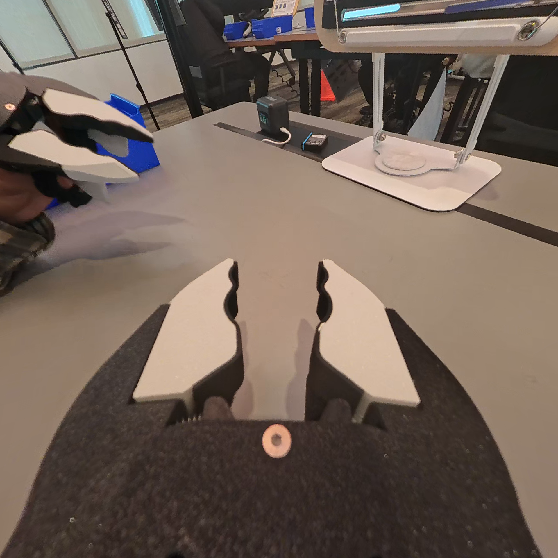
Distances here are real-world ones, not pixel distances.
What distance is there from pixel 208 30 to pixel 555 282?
2808 millimetres

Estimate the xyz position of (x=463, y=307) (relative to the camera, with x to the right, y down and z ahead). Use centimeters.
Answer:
(16.5, 2.5, 21.0)

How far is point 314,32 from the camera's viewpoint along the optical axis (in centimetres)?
156.5

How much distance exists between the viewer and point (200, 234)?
32.6cm

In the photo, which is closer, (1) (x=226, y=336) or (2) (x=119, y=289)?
(1) (x=226, y=336)

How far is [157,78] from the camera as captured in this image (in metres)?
4.049

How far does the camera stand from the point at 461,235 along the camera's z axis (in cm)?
26.6

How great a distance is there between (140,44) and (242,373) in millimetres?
5711

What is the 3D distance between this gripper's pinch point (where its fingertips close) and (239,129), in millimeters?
577

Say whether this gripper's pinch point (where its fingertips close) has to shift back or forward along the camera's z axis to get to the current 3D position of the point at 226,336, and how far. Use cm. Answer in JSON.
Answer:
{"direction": "back", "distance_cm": 6.5}

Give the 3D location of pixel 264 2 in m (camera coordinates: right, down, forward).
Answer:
(-0.204, -4.006, 3.395)

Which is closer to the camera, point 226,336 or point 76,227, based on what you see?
point 226,336

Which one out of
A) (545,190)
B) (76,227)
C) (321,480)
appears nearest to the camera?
(321,480)

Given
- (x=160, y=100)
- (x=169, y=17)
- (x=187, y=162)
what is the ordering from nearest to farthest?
(x=187, y=162) < (x=169, y=17) < (x=160, y=100)

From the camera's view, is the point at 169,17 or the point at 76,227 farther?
the point at 169,17

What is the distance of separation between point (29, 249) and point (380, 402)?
39.3 centimetres

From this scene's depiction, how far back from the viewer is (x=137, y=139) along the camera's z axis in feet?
0.792

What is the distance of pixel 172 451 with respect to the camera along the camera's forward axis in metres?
0.047

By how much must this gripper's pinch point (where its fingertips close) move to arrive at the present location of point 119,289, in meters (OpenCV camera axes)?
(-0.187, 0.021, 0.130)

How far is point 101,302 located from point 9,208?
0.125 metres

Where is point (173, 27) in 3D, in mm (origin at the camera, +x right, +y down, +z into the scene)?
(-433, -1033, 961)

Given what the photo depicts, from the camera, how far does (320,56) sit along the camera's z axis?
1629 millimetres

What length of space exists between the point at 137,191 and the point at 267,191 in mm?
249

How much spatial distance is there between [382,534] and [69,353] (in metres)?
0.289

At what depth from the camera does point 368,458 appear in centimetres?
4.7

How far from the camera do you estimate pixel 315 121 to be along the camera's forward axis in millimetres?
556

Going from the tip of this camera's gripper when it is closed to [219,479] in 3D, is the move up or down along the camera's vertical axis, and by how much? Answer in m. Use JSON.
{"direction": "down", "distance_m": 0.047}
